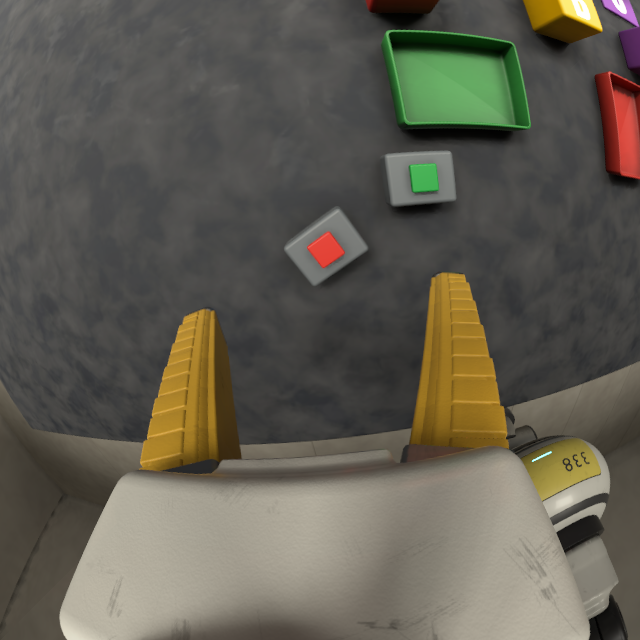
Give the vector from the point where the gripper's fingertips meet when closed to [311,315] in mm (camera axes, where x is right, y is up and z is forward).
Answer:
(-12, 0, 168)

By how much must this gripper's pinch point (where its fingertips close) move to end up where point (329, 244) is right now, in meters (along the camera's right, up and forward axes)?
(0.007, 0.063, 0.095)

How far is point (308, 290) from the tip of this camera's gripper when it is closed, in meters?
0.157

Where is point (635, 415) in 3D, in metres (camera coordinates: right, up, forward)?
(3.040, -0.920, 1.619)

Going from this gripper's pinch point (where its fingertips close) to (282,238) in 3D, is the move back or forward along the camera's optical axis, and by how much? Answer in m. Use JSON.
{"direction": "forward", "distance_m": 0.129}

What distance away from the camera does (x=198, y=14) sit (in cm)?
17.9

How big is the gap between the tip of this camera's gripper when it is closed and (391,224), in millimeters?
166

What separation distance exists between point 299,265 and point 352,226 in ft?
0.202

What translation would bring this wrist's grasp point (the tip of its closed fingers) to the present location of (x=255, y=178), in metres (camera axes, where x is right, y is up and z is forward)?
(-0.066, 0.135, 0.101)

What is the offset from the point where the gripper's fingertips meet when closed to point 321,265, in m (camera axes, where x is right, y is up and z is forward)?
(-0.001, 0.045, 0.105)

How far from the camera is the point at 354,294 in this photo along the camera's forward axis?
1.061ft

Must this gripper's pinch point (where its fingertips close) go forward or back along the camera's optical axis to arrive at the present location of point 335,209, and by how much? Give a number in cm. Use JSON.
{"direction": "forward", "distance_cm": 8.9}

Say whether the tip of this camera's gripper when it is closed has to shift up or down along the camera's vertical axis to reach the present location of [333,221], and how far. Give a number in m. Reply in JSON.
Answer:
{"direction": "up", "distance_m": 0.084}

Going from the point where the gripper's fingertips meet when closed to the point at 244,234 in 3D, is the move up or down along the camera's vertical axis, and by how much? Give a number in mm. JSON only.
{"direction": "up", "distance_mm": 84}

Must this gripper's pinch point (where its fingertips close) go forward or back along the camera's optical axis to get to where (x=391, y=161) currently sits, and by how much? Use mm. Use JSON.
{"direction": "forward", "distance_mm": 65}

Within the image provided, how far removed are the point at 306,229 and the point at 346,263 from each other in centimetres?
4.9

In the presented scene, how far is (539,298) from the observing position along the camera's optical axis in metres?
0.317

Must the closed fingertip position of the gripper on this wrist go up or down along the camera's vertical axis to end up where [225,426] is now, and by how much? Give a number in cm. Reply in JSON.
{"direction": "down", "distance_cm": 4.0}

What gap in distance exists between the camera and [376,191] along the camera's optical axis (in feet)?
0.897

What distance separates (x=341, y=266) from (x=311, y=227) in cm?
4.6
